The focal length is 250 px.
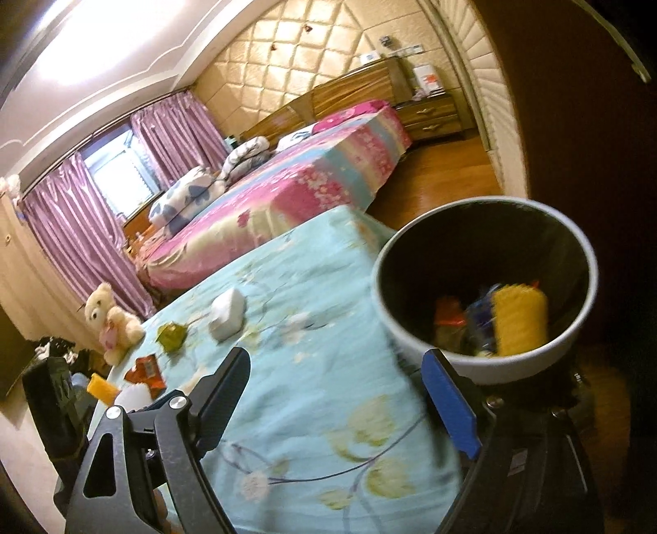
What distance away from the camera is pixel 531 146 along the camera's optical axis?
8.97 inches

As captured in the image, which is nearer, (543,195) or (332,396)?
(332,396)

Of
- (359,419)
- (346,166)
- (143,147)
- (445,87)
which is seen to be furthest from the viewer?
(143,147)

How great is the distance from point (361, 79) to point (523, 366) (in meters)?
2.35

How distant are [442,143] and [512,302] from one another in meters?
2.08

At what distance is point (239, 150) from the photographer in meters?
1.80

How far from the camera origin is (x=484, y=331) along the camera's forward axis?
20.3 centimetres

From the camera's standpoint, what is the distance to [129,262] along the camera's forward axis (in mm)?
1781

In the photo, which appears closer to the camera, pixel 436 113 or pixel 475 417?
pixel 475 417

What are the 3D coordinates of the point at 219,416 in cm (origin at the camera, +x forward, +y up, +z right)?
(7.6, -4.7, -4.1)

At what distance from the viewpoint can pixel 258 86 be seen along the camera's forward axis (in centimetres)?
202.5

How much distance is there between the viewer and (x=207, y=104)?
7.532ft

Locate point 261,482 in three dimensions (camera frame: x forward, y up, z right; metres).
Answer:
(0.155, -0.161, -0.059)

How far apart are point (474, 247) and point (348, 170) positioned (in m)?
0.94

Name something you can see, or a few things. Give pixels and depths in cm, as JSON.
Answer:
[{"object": "yellow sponge", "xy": [520, 321], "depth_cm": 15.4}, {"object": "bin", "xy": [485, 364], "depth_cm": 12.2}]

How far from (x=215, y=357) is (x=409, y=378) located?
256mm

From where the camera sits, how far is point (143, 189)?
234.2 centimetres

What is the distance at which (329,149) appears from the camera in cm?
101.1
